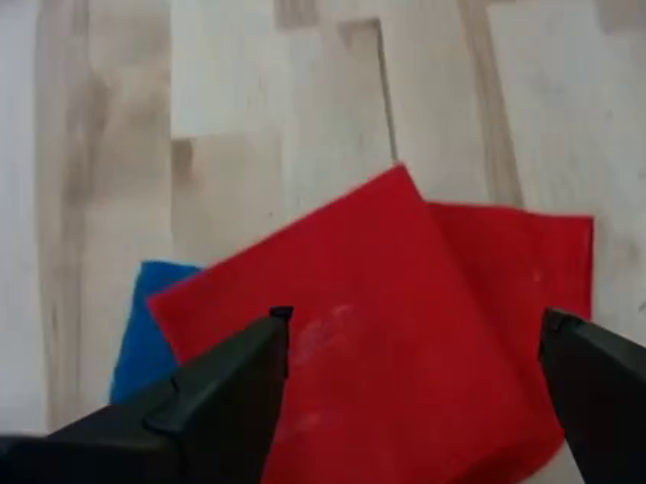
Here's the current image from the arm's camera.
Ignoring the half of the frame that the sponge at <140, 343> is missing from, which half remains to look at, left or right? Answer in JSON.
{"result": "left"}

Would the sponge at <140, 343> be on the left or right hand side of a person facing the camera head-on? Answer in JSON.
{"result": "right"}

